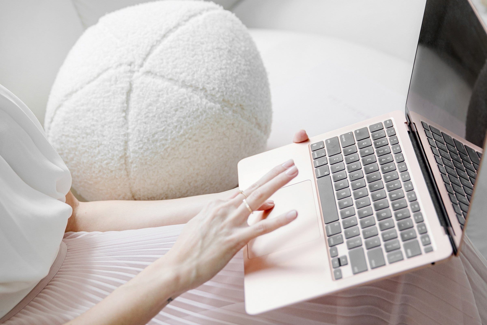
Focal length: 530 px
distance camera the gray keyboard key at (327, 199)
107.2 cm
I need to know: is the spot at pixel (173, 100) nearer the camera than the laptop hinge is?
no
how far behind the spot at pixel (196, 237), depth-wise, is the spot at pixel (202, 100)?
20.4 cm
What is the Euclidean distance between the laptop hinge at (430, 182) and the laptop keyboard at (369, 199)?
12.1 cm
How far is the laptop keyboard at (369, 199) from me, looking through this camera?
102.6 cm
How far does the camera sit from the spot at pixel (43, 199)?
114.3 cm
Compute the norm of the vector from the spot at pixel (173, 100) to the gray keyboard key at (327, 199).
43.1 cm
